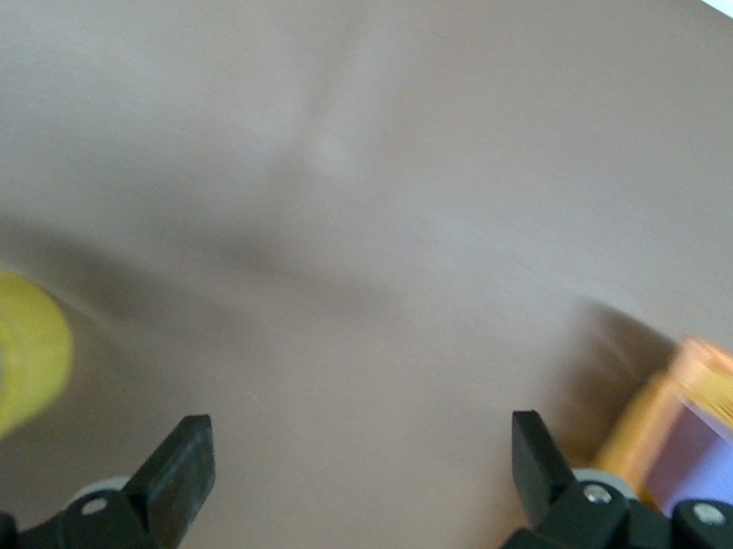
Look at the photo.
what sideways move puts the gripper in line with the purple block? Use a full sentence.

The off-center distance of the purple block from the gripper centerline is 201 millimetres to the right.

what sideways move puts the gripper in line with the tape at x=24, y=354? Use a full sentence.

The off-center distance of the tape at x=24, y=354 from the gripper centerline is 204 millimetres to the left.

How far up or down in the gripper frame must the TCP shift to be aligned with the purple block? Use a full sentence.

Viewed through the wrist-mounted camera, the purple block is displaced vertically from the gripper's boresight by 96 millimetres down.

How far ahead along the tool axis is the tape at x=24, y=354 from the TCP? Use a full sentence.

Looking down the gripper's axis, the fingertips are behind the tape at x=24, y=354 by 128 millimetres.

How far forward is the purple block, measured from the fingertips along where the gripper points? Use a full sentence.

Looking down the gripper's axis, the fingertips are behind the purple block by 133 millimetres.

